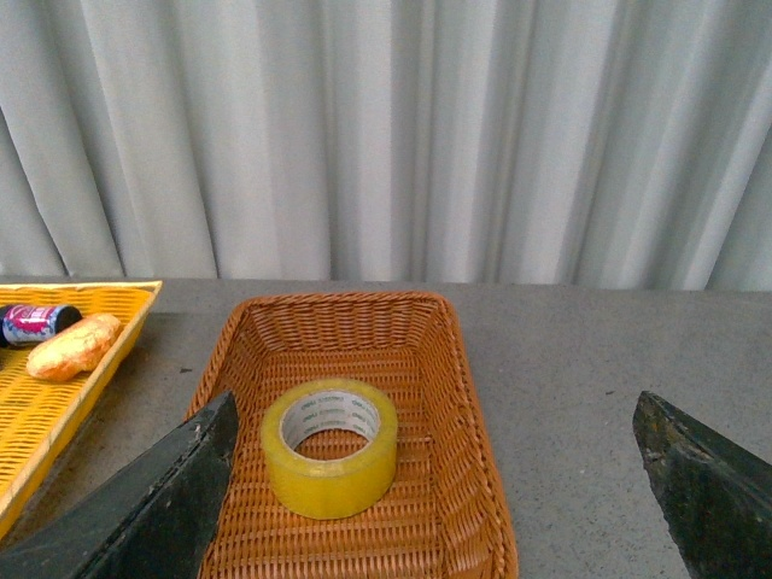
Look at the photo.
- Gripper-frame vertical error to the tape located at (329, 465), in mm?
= 208 down
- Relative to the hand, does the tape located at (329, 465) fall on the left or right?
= left
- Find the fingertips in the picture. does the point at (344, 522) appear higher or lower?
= Lower
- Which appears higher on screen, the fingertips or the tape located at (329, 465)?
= The fingertips
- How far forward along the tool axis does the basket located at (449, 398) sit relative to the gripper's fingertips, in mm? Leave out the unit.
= 250
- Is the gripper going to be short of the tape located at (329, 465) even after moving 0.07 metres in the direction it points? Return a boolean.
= True
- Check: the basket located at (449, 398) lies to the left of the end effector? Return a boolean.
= False
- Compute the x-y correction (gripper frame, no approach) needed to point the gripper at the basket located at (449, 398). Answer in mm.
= 47 right and 225 down
